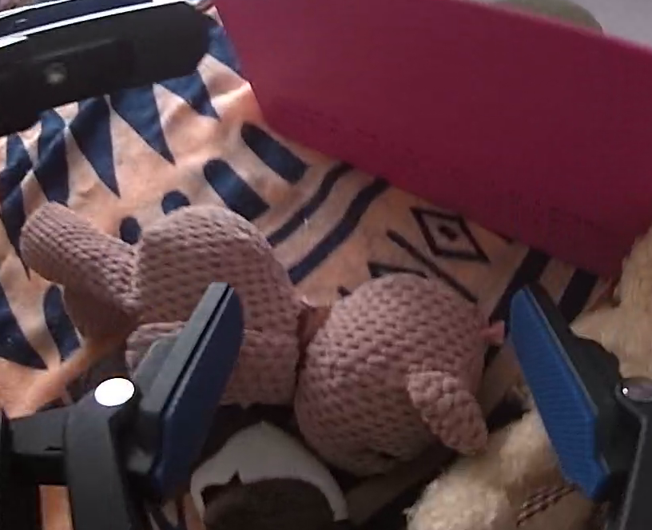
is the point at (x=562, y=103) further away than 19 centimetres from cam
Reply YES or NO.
NO

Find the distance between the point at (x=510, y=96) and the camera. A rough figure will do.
approximately 13 centimetres

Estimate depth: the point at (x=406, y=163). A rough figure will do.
approximately 20 centimetres

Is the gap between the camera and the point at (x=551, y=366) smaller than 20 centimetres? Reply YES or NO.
YES

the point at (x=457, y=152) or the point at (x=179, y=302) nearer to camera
the point at (x=179, y=302)

